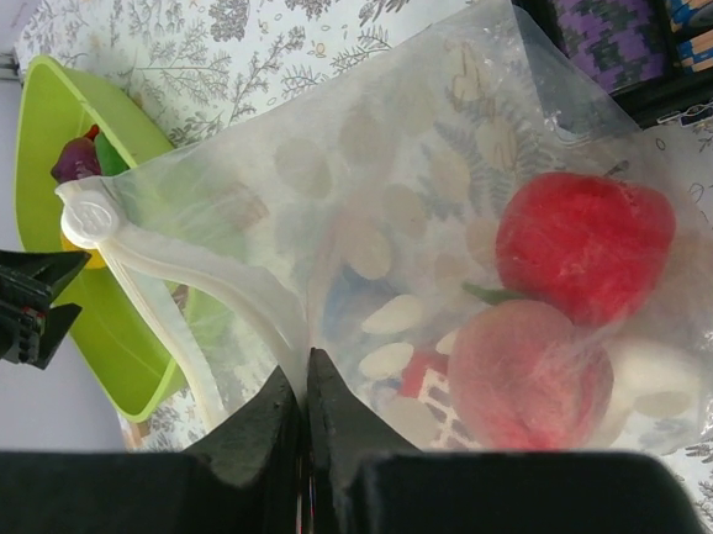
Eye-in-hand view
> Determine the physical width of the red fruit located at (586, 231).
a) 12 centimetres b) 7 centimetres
b
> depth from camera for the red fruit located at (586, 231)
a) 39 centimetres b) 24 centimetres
b
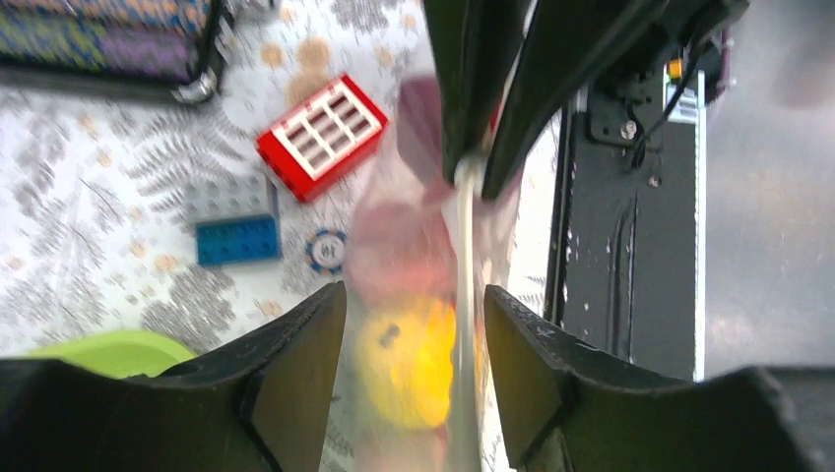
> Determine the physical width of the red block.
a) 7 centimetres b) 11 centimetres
a
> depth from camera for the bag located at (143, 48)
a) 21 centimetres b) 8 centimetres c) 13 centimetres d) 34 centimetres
d
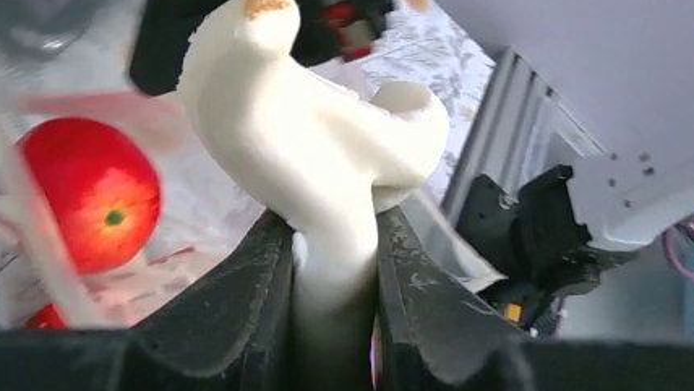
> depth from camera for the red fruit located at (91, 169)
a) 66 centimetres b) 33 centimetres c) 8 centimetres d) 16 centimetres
b
